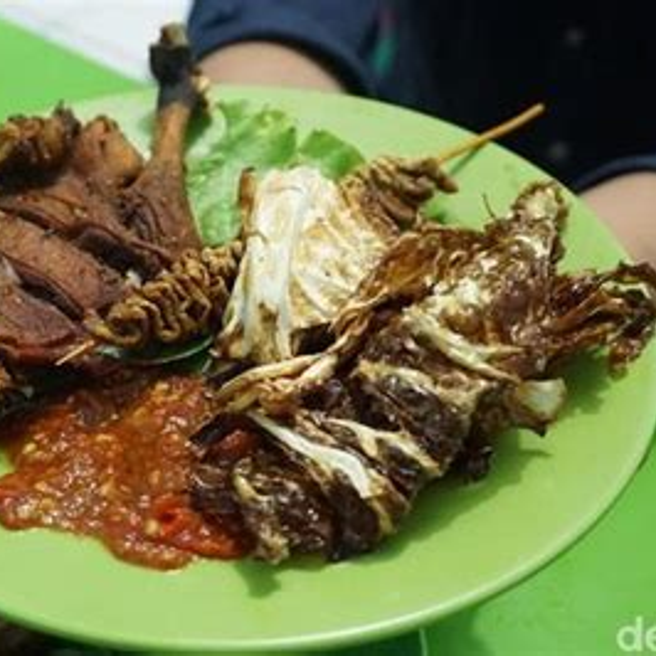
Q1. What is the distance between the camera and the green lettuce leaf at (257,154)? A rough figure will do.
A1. around 54 centimetres

